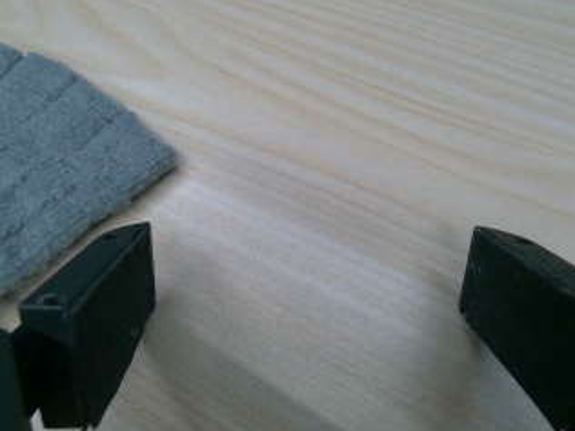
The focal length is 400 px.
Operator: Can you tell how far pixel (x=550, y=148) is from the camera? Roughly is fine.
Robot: 0.13m, roughly.
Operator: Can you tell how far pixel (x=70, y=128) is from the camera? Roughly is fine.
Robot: 0.12m, roughly.
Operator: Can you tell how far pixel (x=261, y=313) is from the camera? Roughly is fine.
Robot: 0.10m, roughly.
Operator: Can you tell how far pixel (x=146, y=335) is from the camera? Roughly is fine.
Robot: 0.10m, roughly.
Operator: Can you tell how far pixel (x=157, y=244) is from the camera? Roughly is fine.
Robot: 0.11m, roughly.
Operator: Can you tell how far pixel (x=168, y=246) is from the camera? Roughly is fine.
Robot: 0.11m, roughly.
